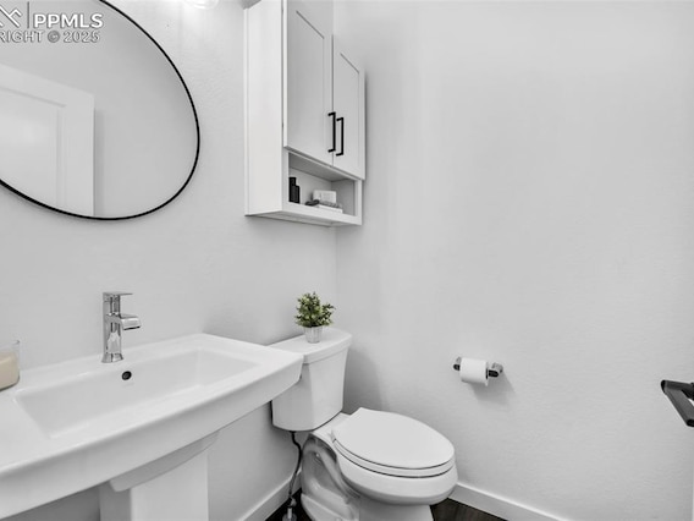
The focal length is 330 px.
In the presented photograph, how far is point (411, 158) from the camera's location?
1.66 meters

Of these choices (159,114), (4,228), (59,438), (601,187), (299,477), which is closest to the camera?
(59,438)

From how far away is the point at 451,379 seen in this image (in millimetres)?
1566

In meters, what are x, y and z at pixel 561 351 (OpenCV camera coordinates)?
(0.85, 0.36, 1.34)

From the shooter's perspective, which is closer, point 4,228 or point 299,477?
point 4,228

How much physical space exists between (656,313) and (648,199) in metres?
0.40

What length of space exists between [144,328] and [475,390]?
1355mm

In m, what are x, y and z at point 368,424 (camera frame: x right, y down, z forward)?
(0.09, 0.67, 1.36)

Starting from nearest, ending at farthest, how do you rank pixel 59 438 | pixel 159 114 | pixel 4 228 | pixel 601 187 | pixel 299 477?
pixel 59 438 < pixel 4 228 < pixel 159 114 < pixel 601 187 < pixel 299 477

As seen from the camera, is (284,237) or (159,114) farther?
(284,237)

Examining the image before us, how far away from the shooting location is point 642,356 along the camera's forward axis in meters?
1.22

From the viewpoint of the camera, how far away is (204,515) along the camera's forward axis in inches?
33.1

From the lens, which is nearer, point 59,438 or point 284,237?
point 59,438

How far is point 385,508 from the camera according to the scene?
1.23 metres

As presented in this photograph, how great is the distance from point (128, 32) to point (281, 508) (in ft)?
6.13

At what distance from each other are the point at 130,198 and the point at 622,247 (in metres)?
1.69

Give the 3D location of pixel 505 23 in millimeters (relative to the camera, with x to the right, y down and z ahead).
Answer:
(675, -1011, 1439)

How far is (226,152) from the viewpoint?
4.19 feet

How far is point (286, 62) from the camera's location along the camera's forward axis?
1.26 metres

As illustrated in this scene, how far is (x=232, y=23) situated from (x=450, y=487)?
6.14 ft

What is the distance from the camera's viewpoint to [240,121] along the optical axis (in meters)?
1.33

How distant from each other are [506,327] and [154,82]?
161 centimetres

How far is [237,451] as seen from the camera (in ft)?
4.18
